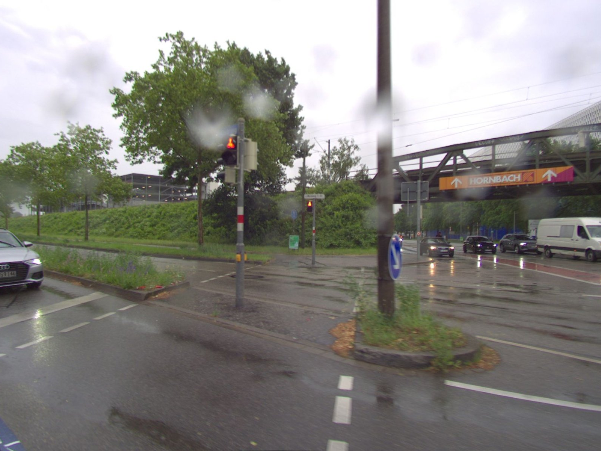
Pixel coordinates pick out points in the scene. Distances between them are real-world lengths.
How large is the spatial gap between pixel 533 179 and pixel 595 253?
783 centimetres

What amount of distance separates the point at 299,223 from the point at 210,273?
69.2ft

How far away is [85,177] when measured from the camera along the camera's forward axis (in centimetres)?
3198

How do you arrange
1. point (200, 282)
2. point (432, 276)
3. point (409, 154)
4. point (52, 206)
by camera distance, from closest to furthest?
1. point (200, 282)
2. point (432, 276)
3. point (409, 154)
4. point (52, 206)

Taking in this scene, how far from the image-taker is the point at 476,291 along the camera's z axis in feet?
34.9

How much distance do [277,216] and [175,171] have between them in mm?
10781

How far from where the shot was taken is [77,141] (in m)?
33.9

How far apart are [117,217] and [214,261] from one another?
5187 centimetres

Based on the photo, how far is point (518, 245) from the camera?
3130 cm

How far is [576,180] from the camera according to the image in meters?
27.0

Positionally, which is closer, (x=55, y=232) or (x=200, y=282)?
(x=200, y=282)

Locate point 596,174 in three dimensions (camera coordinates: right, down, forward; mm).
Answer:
(19792, -3286, 26342)

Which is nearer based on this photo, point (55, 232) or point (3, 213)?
point (3, 213)

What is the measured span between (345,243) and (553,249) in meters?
13.6

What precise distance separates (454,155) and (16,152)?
4750cm

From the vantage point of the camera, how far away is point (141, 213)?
2412 inches

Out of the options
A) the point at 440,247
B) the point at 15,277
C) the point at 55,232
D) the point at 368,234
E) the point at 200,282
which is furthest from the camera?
the point at 55,232

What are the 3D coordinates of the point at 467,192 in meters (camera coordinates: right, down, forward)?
(14.72, -2.84, 34.09)

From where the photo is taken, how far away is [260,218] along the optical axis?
3377 cm

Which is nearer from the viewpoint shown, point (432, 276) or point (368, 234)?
point (432, 276)

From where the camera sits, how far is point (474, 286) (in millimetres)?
11579

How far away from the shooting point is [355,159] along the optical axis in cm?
7437

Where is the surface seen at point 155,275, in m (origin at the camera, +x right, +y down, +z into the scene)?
(-3.87, 1.30, 9.79)
